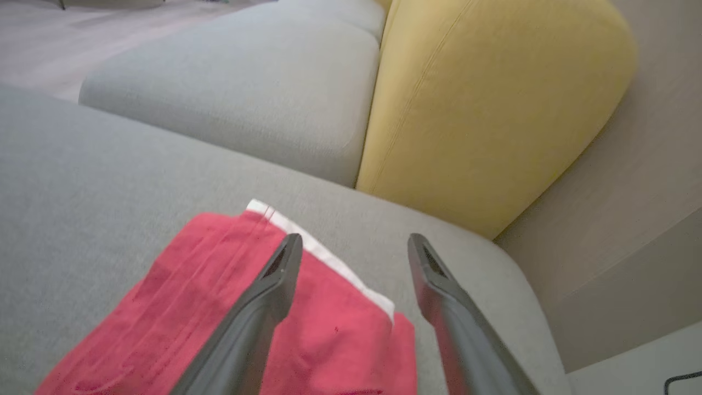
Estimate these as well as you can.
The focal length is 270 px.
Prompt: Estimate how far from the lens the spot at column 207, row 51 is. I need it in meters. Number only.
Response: 0.496

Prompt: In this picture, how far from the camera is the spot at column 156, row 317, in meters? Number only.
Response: 0.167

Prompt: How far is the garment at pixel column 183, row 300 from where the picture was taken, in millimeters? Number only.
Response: 177

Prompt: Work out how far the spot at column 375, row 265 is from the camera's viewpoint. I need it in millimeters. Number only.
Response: 282

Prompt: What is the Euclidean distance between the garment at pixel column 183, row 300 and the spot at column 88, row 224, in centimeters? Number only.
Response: 11.8

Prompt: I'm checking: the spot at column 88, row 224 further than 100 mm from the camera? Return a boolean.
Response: true

